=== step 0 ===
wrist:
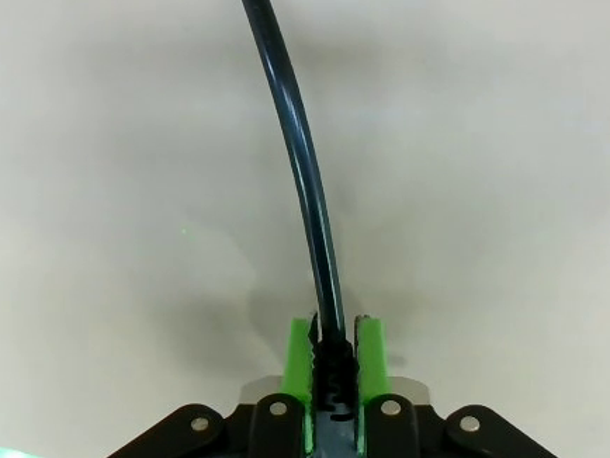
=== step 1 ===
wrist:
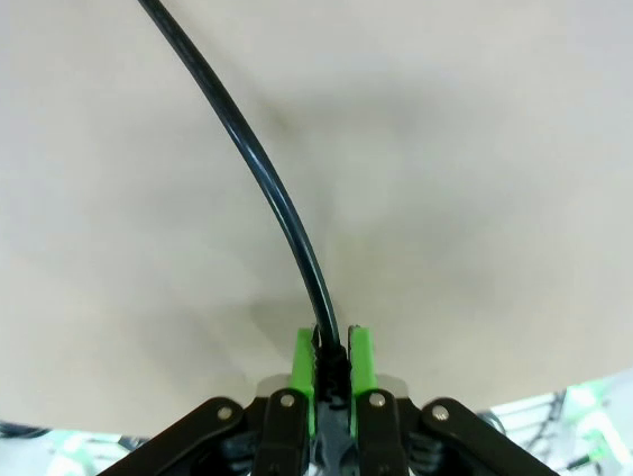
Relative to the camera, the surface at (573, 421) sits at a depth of 15 inches.
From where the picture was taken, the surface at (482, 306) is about 7 inches away.
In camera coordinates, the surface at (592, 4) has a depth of 6 inches.
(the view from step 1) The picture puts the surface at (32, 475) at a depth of 14 inches.
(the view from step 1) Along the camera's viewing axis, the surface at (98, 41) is 6 inches out.
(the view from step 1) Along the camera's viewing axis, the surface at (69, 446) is 16 inches out.
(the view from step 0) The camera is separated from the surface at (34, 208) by 7 inches.
